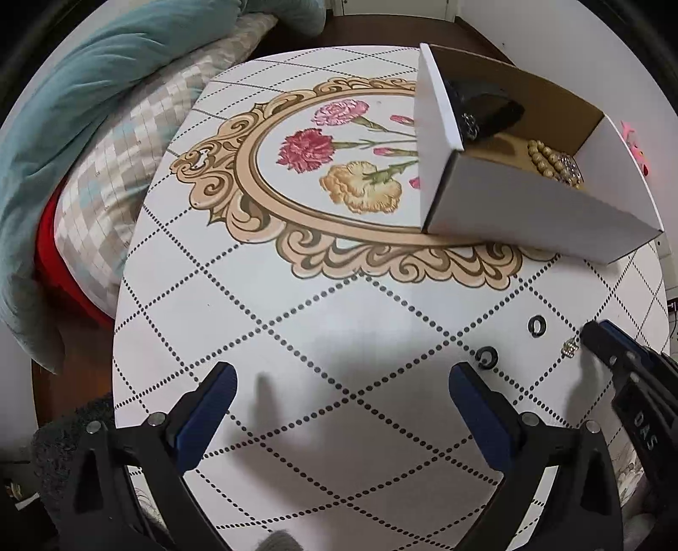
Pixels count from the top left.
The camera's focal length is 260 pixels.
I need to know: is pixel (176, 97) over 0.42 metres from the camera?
no

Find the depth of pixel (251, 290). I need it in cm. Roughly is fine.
The camera is 15 centimetres from pixel (251, 290).

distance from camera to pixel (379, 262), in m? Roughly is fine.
0.15 metres from the camera.

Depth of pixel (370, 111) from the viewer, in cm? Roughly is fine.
18 centimetres from the camera.

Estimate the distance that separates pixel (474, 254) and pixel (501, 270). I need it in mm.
I get 20 millimetres.

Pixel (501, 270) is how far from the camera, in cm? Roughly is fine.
14 centimetres, roughly.

